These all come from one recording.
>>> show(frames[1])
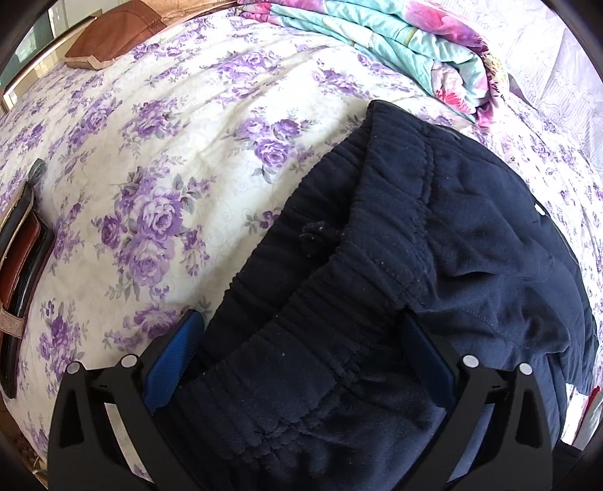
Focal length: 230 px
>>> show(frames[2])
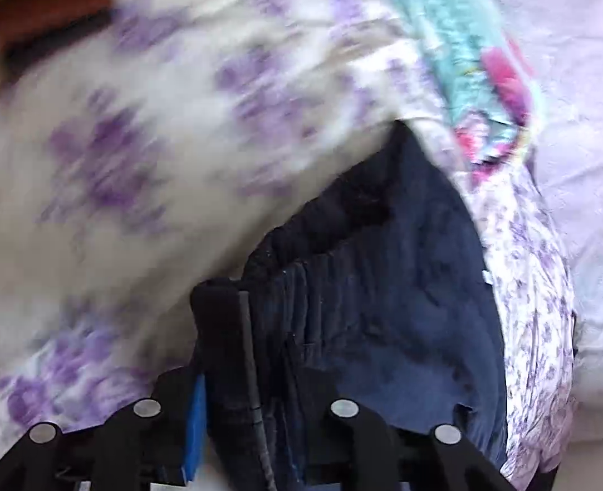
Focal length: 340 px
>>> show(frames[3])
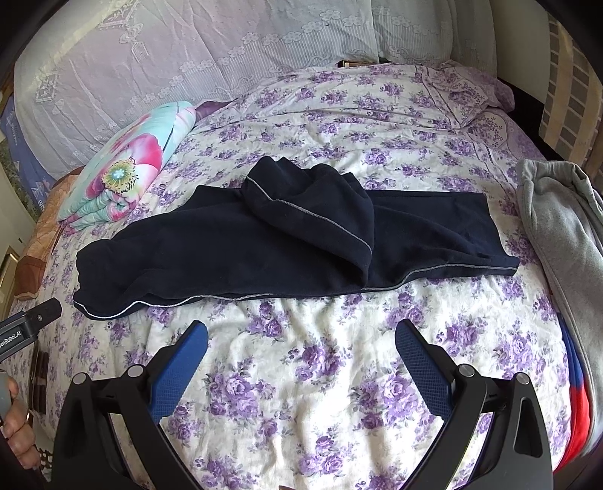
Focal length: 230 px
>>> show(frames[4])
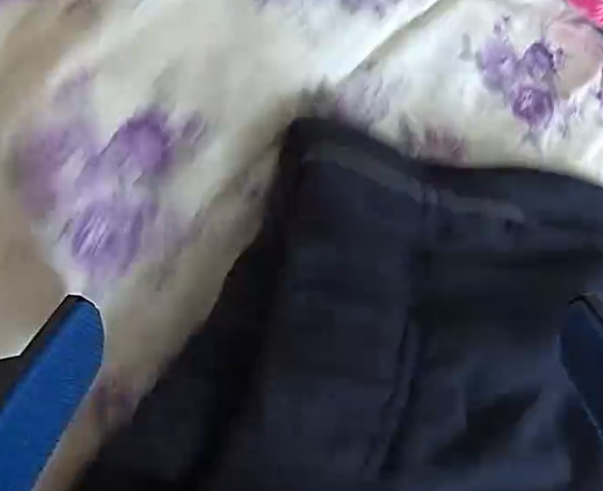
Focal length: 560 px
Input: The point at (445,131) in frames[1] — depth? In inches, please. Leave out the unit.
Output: 5.2
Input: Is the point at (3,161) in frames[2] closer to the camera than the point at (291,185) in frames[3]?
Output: Yes.
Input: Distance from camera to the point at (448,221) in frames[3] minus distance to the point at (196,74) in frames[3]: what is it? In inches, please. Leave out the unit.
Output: -8.5
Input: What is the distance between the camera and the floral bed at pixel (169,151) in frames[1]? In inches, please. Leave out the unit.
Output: 4.6
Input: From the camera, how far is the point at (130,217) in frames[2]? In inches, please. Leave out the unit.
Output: 5.1
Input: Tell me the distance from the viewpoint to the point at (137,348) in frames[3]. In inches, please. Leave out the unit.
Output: 9.4
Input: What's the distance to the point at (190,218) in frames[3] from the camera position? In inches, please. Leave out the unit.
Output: 12.8
